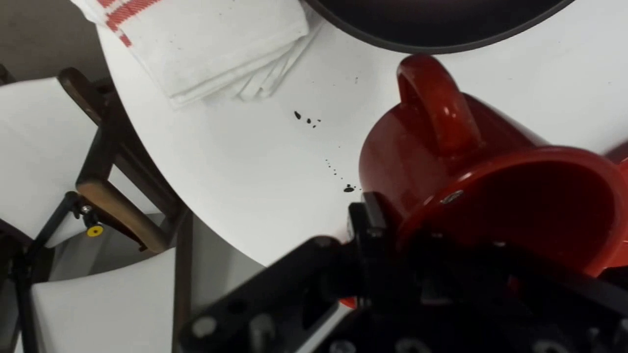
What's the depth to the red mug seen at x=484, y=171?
0.115 m

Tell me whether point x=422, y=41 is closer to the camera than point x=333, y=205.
Yep

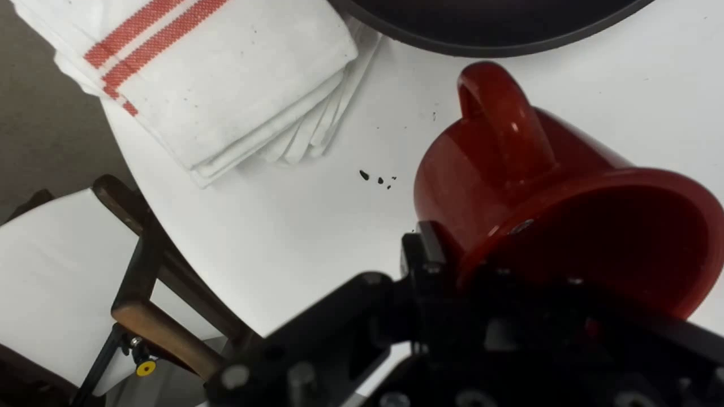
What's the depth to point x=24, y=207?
1.070 m

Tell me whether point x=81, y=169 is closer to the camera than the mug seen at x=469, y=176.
Nope

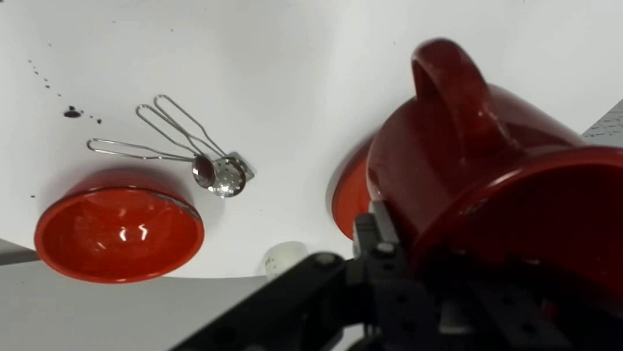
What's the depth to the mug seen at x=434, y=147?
0.144 m

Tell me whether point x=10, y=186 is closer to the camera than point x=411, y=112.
Nope

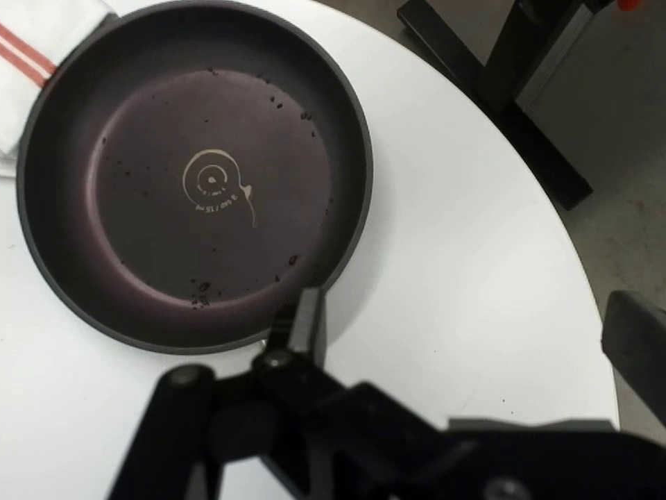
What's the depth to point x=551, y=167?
1.119 m

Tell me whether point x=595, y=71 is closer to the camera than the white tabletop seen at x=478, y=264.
Nope

